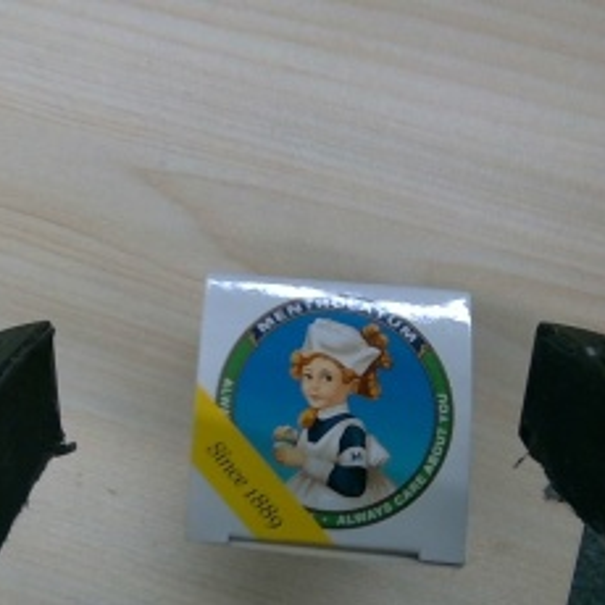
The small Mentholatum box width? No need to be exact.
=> around 45 millimeters
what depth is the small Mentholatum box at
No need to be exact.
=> around 94 millimeters
